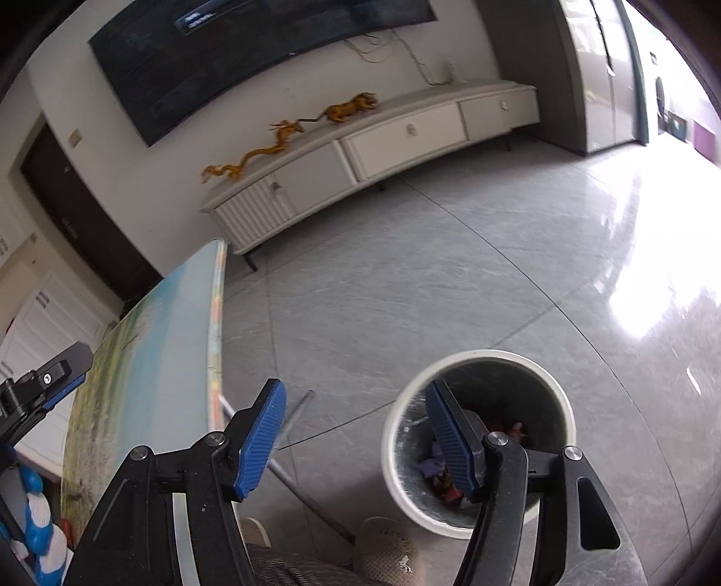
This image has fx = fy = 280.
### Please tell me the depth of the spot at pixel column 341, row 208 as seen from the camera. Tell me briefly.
131.2 cm from the camera.

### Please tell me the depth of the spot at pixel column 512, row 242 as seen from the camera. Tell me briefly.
79.6 cm from the camera.

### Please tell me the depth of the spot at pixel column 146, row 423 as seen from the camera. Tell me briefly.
23.2 cm from the camera.

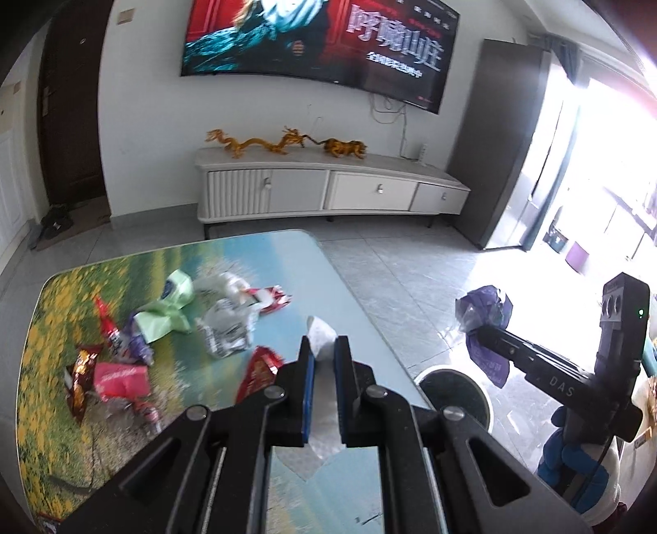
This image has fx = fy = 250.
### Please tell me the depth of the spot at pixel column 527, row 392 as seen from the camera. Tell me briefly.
79.0 cm from the camera.

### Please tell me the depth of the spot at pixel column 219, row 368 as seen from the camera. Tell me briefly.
25.9 cm from the camera.

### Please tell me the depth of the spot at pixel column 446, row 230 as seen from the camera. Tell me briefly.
179.7 cm from the camera.

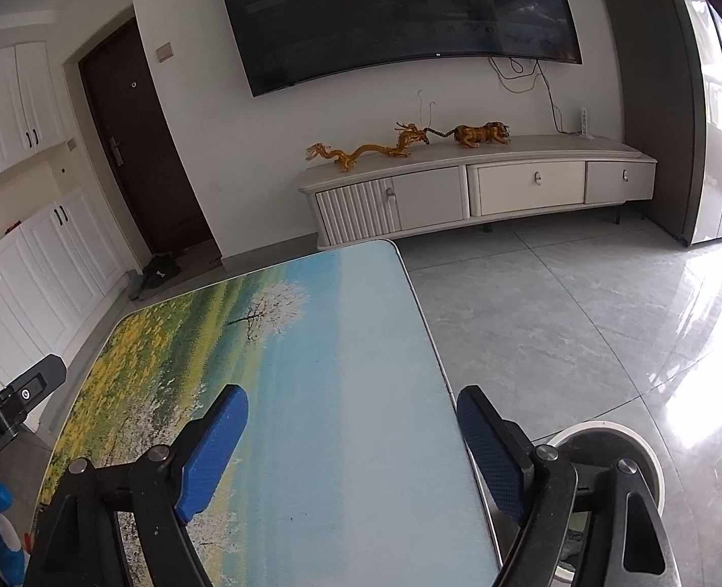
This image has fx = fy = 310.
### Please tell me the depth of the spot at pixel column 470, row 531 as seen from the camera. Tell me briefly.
15.7 cm from the camera.

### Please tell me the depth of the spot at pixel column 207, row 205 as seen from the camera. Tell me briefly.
141.7 cm from the camera.

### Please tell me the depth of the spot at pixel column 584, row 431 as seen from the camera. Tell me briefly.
34.4 cm from the camera.

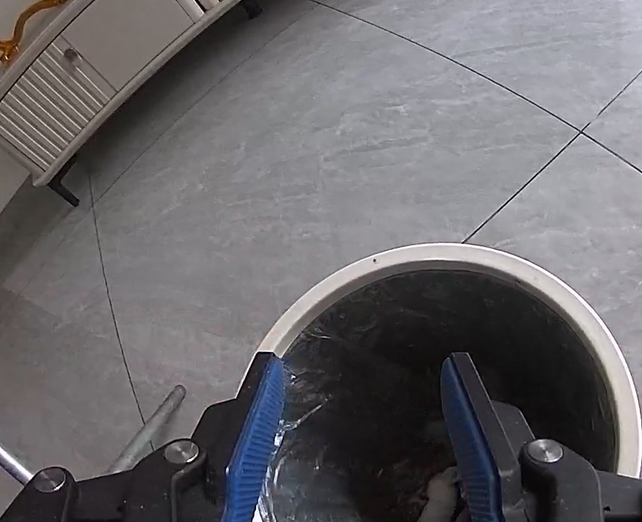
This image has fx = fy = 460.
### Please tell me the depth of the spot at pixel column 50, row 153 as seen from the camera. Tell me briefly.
103.2 cm from the camera.

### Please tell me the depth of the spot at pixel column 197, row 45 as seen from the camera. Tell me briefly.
124.8 cm from the camera.

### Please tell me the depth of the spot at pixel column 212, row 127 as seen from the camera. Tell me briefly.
97.5 cm from the camera.

